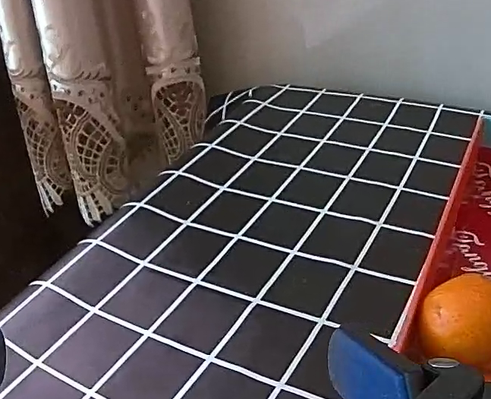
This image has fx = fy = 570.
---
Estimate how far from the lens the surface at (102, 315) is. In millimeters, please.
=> Roughly 300 mm.
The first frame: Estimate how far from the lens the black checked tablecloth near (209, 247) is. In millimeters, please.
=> Close to 346 mm.
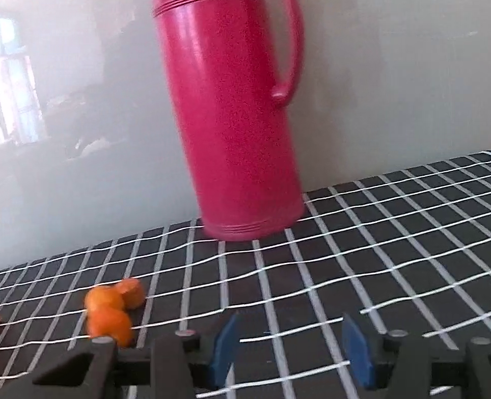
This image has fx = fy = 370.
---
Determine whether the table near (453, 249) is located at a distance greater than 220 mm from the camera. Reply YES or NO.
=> YES
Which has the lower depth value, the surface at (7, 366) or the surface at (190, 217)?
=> The closer one is the surface at (7, 366).
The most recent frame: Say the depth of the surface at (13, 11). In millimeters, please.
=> About 430 mm.
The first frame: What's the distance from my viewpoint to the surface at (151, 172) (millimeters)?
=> It's roughly 647 mm from the lens.
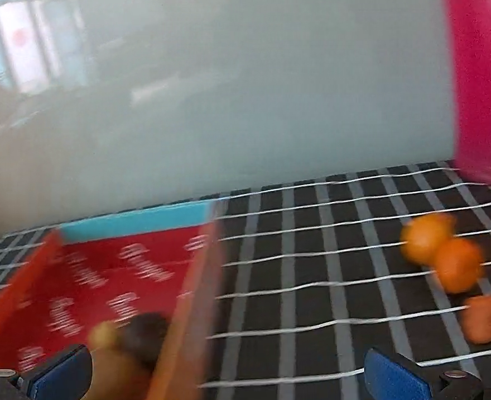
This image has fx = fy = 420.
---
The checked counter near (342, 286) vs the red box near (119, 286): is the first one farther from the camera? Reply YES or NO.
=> NO
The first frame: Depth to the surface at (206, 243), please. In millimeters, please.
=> 351 mm from the camera.
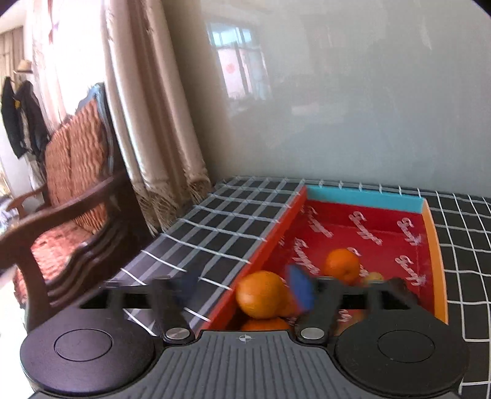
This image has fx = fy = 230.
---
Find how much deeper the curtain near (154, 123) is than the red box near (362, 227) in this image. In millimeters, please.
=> I'd say 224 mm.
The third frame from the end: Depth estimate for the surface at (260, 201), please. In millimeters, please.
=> It's about 423 mm away.
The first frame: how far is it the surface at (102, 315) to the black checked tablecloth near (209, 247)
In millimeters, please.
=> Close to 80 mm.
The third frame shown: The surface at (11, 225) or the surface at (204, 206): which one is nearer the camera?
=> The surface at (204, 206), it seems.
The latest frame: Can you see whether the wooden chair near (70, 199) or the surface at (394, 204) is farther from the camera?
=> Looks like the wooden chair near (70, 199).
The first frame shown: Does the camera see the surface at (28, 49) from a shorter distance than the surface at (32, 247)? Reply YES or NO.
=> YES
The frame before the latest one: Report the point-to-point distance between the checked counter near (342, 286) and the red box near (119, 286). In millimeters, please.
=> Roughly 204 mm in a straight line.
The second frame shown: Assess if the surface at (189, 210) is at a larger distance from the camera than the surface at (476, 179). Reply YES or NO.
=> YES
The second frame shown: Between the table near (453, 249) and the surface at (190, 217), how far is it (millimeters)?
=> The distance is about 353 mm.
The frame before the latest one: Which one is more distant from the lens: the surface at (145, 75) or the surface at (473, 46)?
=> It's the surface at (145, 75).
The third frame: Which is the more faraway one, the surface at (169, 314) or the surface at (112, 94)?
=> The surface at (112, 94) sits farther back.
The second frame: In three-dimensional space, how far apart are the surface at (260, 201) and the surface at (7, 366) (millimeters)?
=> About 330 mm apart.
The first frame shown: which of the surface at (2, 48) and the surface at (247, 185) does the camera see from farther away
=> That's the surface at (2, 48).
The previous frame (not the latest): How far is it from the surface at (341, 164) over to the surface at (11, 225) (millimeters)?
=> roughly 517 mm
